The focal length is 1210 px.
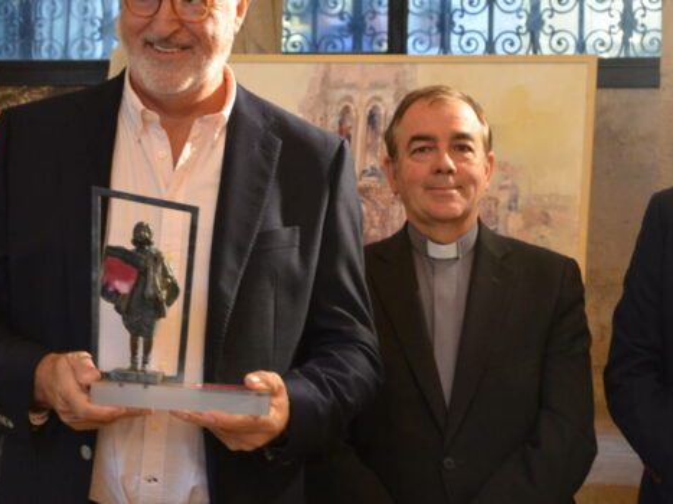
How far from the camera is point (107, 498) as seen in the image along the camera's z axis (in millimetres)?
2421

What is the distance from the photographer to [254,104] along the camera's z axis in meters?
2.64

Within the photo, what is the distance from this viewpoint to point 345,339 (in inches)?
99.7

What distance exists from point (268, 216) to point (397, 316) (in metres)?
0.94

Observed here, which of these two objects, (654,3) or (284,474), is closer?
(284,474)

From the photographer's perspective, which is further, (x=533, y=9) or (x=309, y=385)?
(x=533, y=9)

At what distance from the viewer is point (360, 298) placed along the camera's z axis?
2601mm

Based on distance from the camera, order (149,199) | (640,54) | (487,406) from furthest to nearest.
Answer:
(640,54), (487,406), (149,199)

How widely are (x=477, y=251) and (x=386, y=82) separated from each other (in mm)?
1592

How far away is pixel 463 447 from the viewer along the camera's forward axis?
3228 mm

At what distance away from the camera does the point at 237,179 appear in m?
2.48

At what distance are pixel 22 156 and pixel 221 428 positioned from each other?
72 centimetres

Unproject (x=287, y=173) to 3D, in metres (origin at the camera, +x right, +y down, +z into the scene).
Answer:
(-0.10, -0.17, 2.55)

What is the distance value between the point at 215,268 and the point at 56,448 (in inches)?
18.8

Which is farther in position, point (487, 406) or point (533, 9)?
point (533, 9)

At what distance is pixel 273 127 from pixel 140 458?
2.47 feet

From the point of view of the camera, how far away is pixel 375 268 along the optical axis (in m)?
3.45

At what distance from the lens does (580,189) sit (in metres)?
4.73

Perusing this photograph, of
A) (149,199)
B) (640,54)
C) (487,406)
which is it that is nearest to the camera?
(149,199)

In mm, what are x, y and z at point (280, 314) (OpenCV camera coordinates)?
(-114, 128, 2455)

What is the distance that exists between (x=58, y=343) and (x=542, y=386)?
149 centimetres

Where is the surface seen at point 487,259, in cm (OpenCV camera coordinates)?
(43, 2, 343)

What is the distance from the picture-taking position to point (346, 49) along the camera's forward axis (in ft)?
23.6
